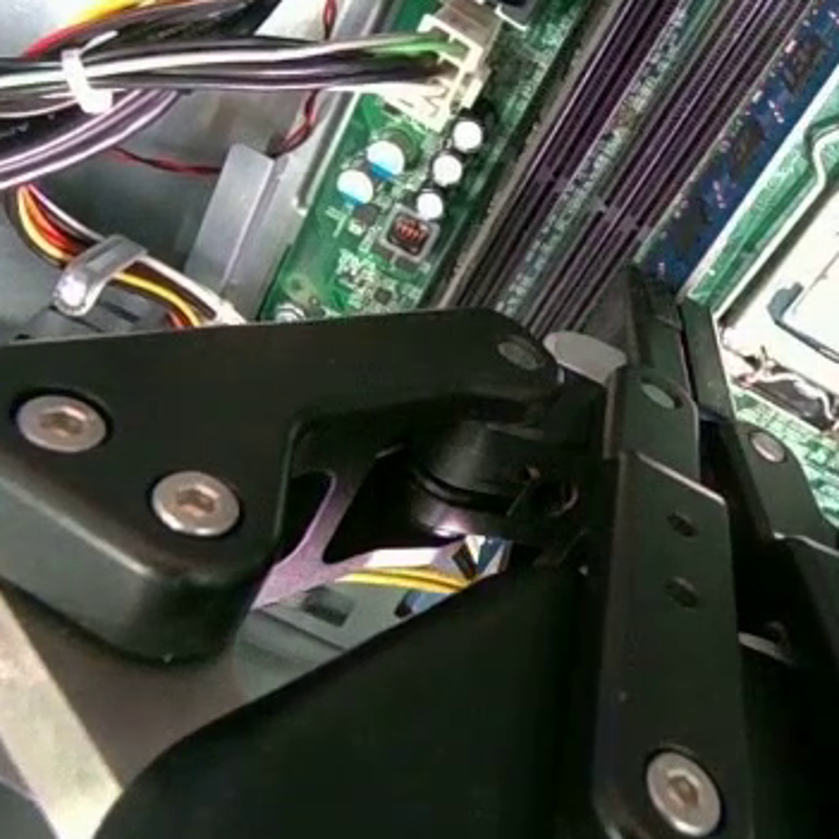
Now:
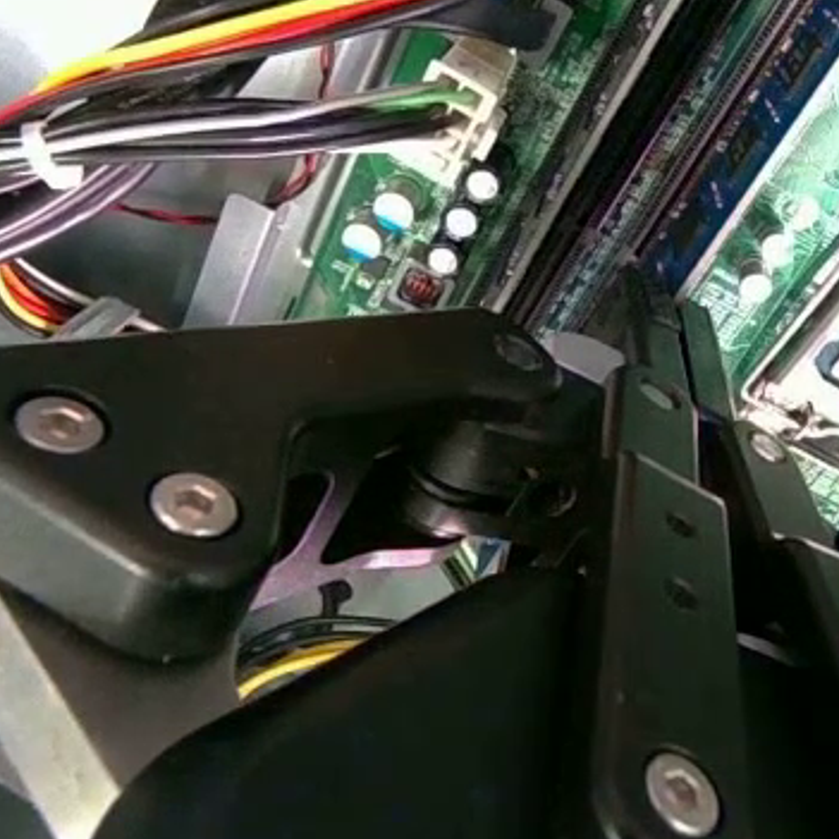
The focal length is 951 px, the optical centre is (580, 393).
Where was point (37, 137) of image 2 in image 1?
[76, 62]
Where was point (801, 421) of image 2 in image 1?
[756, 366]
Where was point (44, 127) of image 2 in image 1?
[82, 54]
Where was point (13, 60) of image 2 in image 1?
[34, 17]
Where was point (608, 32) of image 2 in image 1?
out of view
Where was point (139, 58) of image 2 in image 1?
out of view
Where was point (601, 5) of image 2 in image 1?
out of view
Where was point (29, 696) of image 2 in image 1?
on the gripper
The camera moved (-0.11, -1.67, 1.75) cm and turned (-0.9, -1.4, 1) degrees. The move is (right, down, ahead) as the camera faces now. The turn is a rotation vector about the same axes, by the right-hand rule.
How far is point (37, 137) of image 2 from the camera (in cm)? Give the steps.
Same point in image 1: (76, 62)
Lens distortion: small
With the camera's turn undone = (76, 62) rotated by (0.9, 1.4, -1) degrees = (97, 58)
Disparity in y = 58 − 137 = -79 px
Pixels from centre = 58 − 393 = -335 px
Depth = (focal length × move down − pixels from centre × move ahead) ÷ disparity = (951 × (-1.67) − (-335) × 1.75) ÷ (-79) = (-1588.17 − (-586.25)) ÷ (-79) = -1001.92 ÷ (-79) = 12.7 cm
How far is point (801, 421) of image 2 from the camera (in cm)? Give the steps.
Same point in image 1: (756, 366)
Lens distortion: small
With the camera's turn undone = (756, 366) rotated by (0.9, 1.4, -1) degrees = (780, 348)
Disparity in y = 348 − 421 = -73 px
Pixels from centre = 348 − 393 = -45 px
Depth = (focal length × move down − pixels from centre × move ahead) ÷ disparity = (951 × (-1.67) − (-45) × 1.75) ÷ (-73) = (-1588.17 − (-78.75)) ÷ (-73) = -1509.42 ÷ (-73) = 20.7 cm
